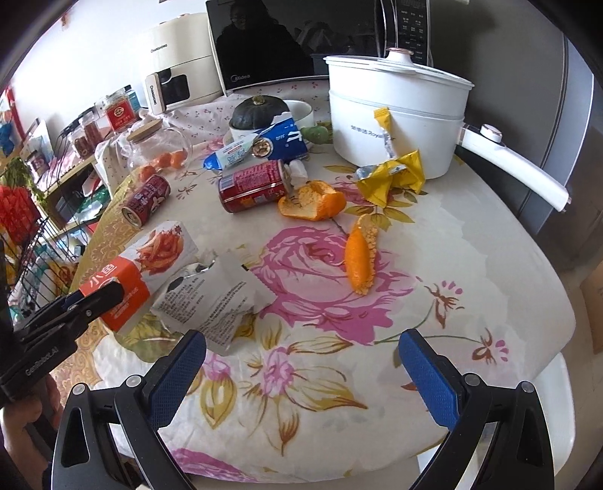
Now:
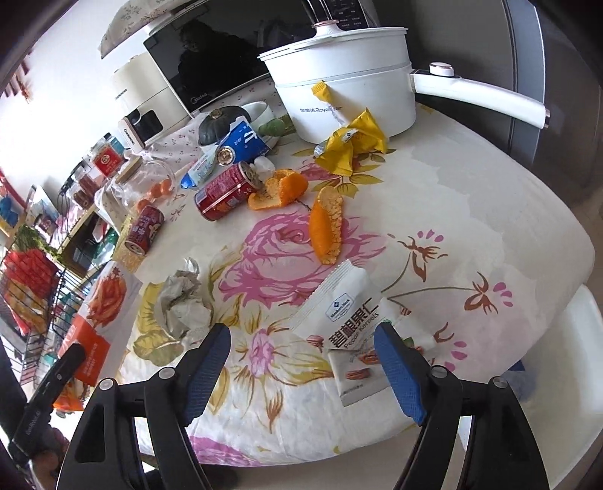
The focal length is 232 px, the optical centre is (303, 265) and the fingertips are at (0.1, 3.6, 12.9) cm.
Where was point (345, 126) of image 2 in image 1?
[394, 159]
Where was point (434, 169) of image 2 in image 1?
[460, 223]
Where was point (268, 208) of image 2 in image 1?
[297, 217]
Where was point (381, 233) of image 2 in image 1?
[410, 274]
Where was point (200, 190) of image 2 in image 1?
[226, 177]
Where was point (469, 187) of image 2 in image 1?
[487, 248]
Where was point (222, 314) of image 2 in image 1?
[232, 320]
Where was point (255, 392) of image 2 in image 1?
[267, 412]
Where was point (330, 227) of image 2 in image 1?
[368, 258]
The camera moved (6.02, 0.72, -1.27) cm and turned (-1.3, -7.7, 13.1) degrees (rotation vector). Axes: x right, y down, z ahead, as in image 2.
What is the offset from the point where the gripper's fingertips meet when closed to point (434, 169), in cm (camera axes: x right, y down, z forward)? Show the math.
Same point in image 1: (460, 223)
Lens distortion: too large to triangulate
Depth by eye ≈ 23.8 cm
Right of the camera ≈ 16.4 cm
Down from the camera ≈ -12.0 cm
Offset = (right, down, depth) − fingertips = (16.4, -12.0, 23.8) − (0.1, 3.6, 12.9) = (16.3, -15.6, 10.9) cm
Between the fingers? no
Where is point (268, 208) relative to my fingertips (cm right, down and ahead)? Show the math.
Same point in image 1: (297, 217)
Lens distortion: small
Corrected for the turn = (297, 217) rotated by (1.3, 7.7, -13.1) degrees = (317, 210)
Shift in x = 317 − 268 = 49 px
Pixels from centre = 317 − 303 = 14 px
Depth = (focal length × move right − pixels from centre × move ahead) / shift = (232 × 6.02 − 14 × (-1.27)) / 49 = (1396.64 − (-17.78)) / 49 = 1414.42 / 49 = 28.9 cm
Right of the camera ≈ -4.5 cm
Down from the camera ≈ -7.3 cm
Offset = (right, down, depth) − fingertips = (-4.5, -7.3, 28.9) − (0.1, 3.6, 12.9) = (-4.6, -10.9, 16.0) cm
Between the fingers? no
